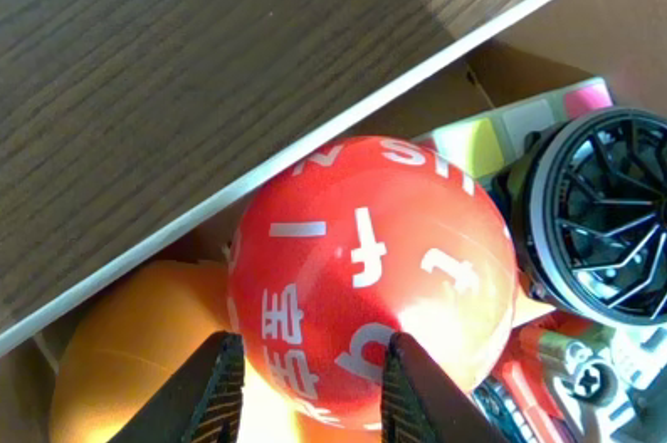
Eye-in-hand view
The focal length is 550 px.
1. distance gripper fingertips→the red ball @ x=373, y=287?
0.7 inches
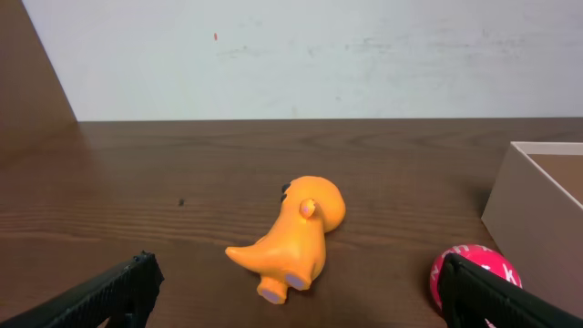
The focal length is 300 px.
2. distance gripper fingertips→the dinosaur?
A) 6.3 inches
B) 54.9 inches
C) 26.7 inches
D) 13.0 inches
A
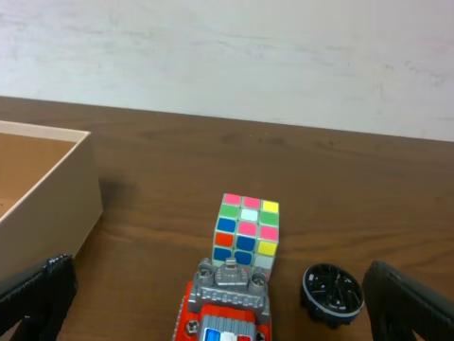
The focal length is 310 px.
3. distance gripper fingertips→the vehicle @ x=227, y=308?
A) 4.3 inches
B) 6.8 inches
A
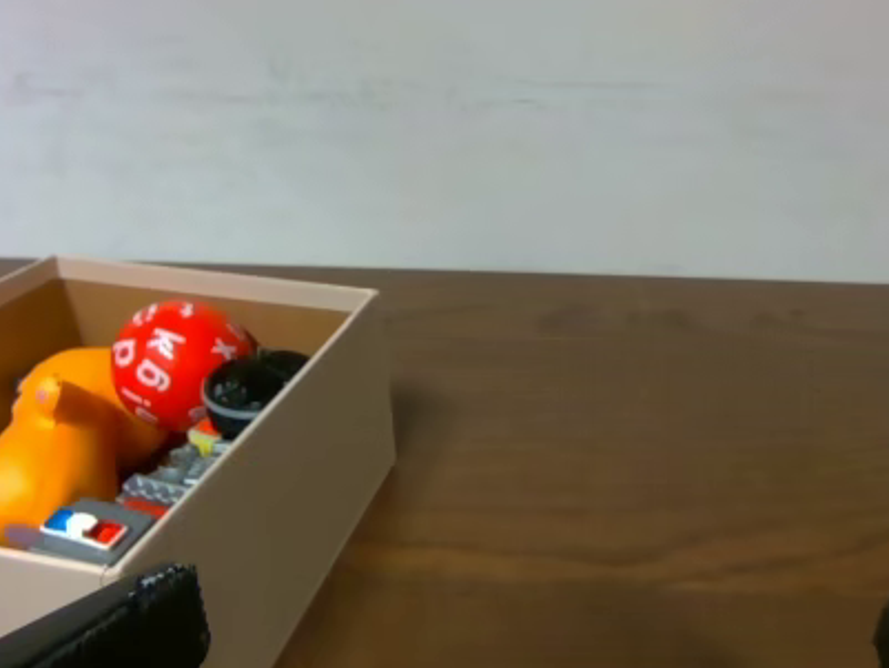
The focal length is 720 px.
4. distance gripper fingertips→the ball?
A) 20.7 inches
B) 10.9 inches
B
